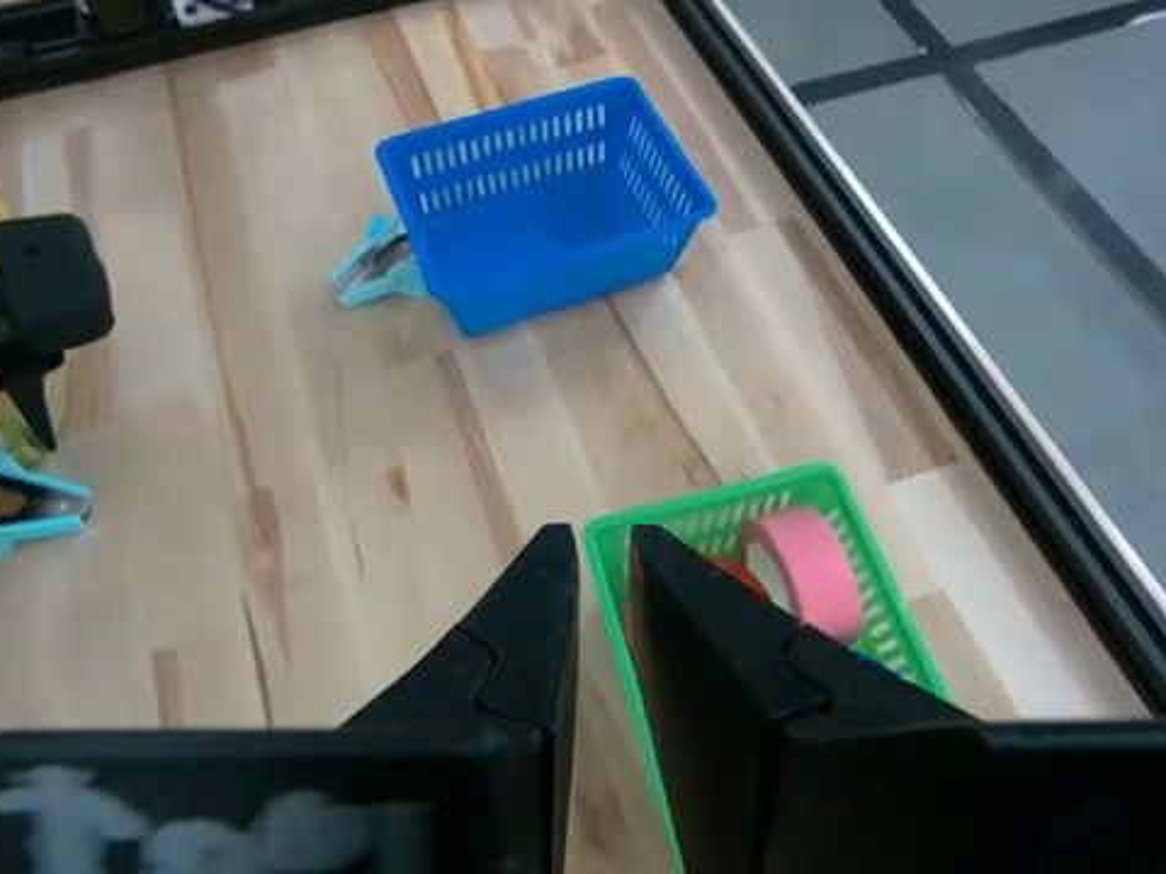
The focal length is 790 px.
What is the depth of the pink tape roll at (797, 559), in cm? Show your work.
Actual size ≈ 5.9 cm
Opposite edges: (767, 515), (856, 640)
Size in the image = √((856 - 767)² + (640 - 515)²) = 153 px
Distance from the camera = focal length · actual size / size in the image = 790 · 5.9 / 153 = 30.5 cm
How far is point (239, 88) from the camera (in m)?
0.534
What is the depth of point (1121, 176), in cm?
171.8
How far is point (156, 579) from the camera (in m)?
0.373
